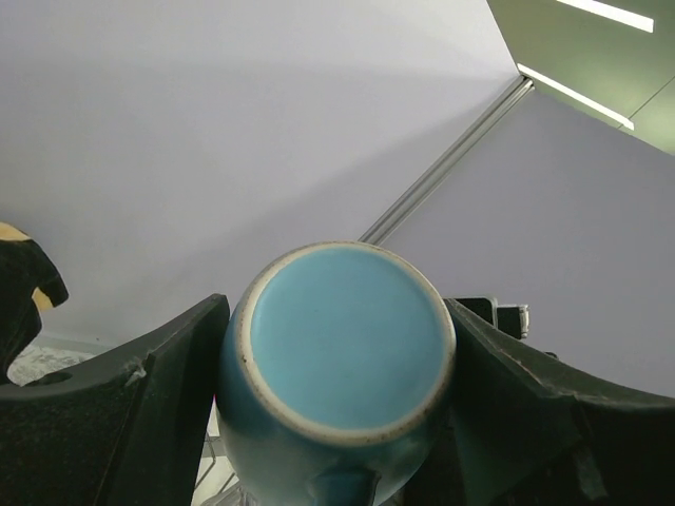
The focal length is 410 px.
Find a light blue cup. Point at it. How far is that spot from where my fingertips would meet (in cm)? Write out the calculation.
Where the fingertips would meet: pixel (329, 310), depth ~ 14.9 cm
Light blue cup: pixel (339, 348), depth ~ 10.5 cm
Forward = object depth - fingertip depth = 10.5 - 14.9 = -4.4 cm
Right of the fingertips ~ 0.4 cm
Down from the fingertips ~ 0.4 cm
Distance = sqrt(forward**2 + right**2 + down**2) = sqrt((-4.4)**2 + 0.4**2 + 0.4**2) = 4.4 cm
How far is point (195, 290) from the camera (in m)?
0.819
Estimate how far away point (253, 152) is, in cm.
67.4
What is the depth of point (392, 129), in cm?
77.7
